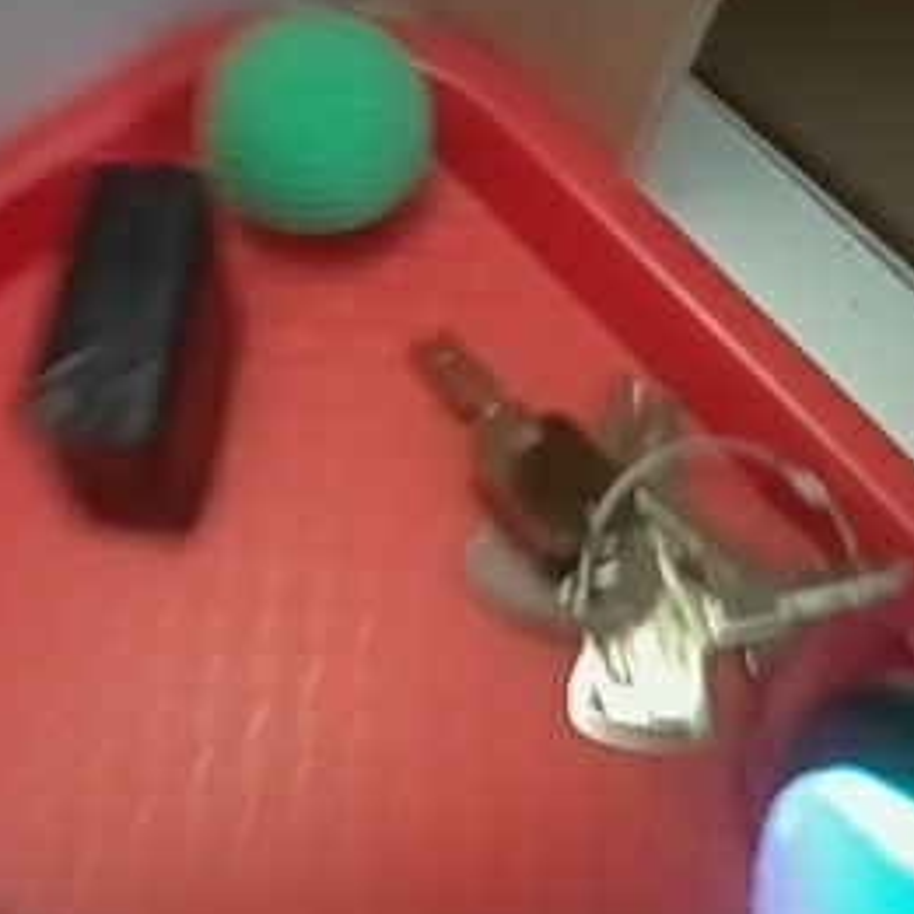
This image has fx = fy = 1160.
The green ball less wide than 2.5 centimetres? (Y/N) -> N.
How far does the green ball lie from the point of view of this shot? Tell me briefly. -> 18.8 centimetres or so.
